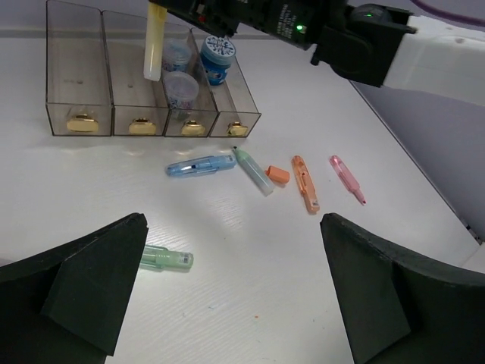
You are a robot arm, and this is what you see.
Still short of the green marker at <157, 257> after the jaws advance 0.04 meters straight ahead?
Options: Yes | No
Yes

Still short of the orange marker at <305, 185> after the jaws advance 0.4 meters straight ahead?
Options: Yes | No
No

Still short of the blue marker at <202, 166> after the jaws advance 0.54 meters straight ahead?
Options: Yes | No
No

Still short of the yellow marker at <157, 13> after the jaws advance 0.67 meters straight ahead?
Options: Yes | No
No

